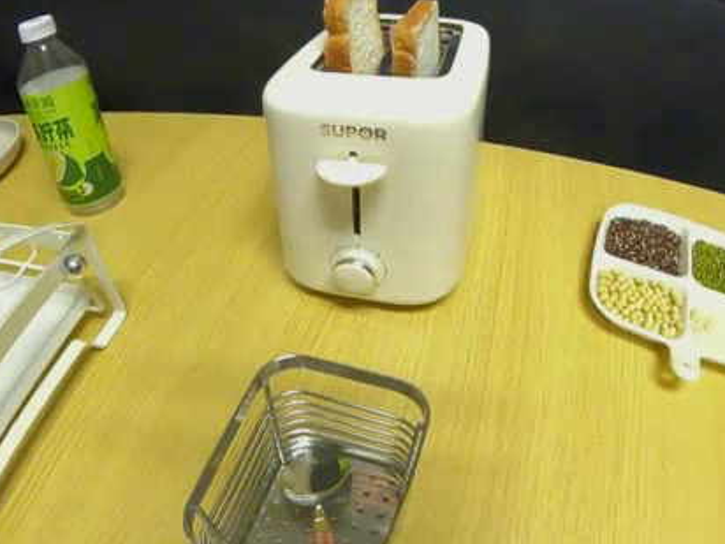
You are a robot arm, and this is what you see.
1. From the basket at (308, 460), how far is the round desk at (606, 516)?
approximately 16.4 centimeters
2. From point (479, 525), how far is point (94, 217)?
approximately 42.9 centimeters
3. From point (159, 108), how far is point (83, 337)?
approximately 47.5 centimeters
